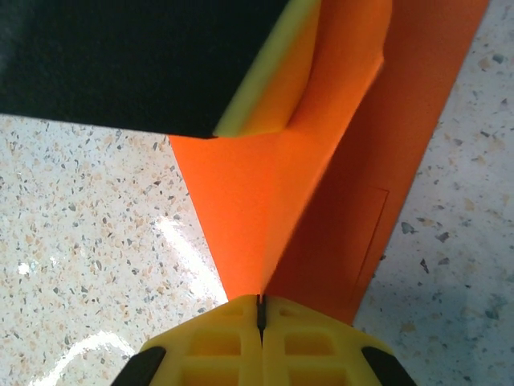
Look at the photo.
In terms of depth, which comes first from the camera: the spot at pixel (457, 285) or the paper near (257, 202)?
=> the spot at pixel (457, 285)
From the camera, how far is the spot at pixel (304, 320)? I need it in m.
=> 0.074 m
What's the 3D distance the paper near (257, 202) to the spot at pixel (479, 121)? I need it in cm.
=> 7.2 cm
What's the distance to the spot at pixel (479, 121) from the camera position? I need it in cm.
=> 9.0 cm
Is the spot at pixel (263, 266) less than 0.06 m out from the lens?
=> no
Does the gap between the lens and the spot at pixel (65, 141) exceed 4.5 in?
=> yes
